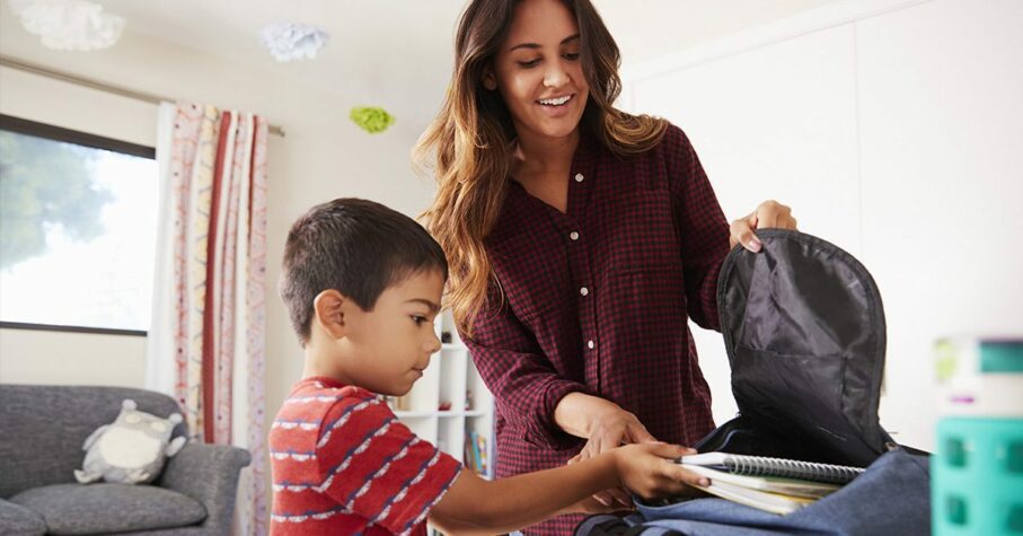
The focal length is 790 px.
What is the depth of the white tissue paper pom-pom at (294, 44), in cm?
350.2
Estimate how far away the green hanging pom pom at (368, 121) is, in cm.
421.5
